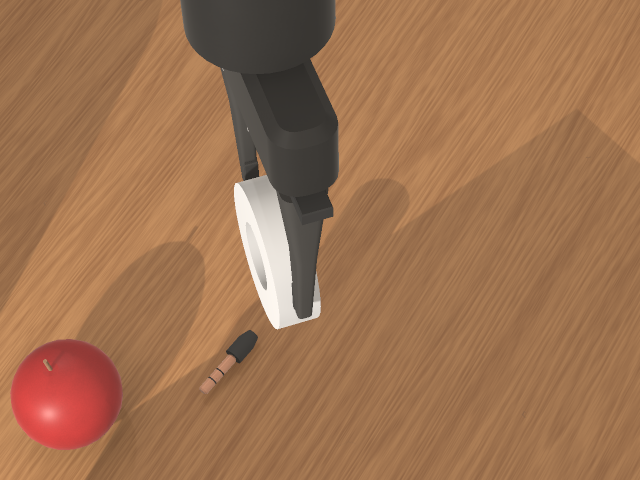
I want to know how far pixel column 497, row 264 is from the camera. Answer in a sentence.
The distance between the lens and pixel column 497, row 264 is 36.9 inches.
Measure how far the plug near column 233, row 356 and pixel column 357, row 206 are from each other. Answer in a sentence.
From the plug near column 233, row 356 to pixel column 357, row 206 it is 5.4 inches.
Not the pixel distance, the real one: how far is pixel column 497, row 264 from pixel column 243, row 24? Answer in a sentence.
The vector from pixel column 497, row 264 to pixel column 243, row 24 has a length of 18.2 inches.
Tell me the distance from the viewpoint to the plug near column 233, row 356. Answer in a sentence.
The depth at the plug near column 233, row 356 is 36.3 inches.
